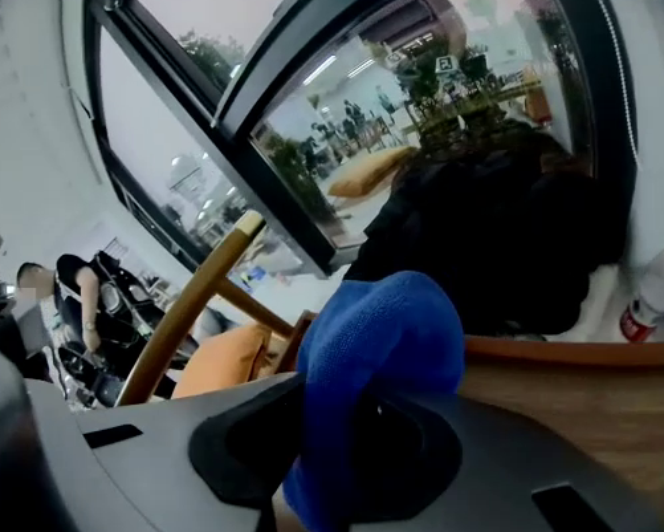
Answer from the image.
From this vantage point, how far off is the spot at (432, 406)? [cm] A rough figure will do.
I'd say 6 centimeters.

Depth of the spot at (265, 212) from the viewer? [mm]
660 millimeters from the camera.

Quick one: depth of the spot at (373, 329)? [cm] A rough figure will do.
Roughly 8 centimeters.

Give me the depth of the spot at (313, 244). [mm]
Close to 767 millimeters.

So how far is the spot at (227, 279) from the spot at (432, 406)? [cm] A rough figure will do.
I get 20 centimeters.

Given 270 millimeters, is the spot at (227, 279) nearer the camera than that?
Yes.

